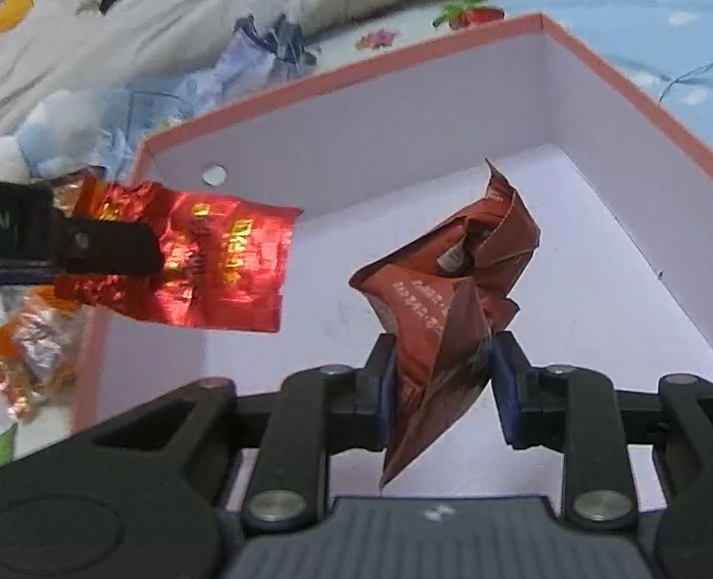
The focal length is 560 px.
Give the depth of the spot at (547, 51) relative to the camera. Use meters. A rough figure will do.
Close to 0.36 meters.
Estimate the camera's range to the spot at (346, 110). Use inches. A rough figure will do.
15 inches.
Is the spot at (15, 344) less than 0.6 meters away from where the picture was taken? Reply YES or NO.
YES.
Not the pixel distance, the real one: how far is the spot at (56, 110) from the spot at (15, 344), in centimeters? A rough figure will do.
Looks like 31 centimeters.
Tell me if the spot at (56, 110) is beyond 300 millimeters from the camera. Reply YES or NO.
YES.
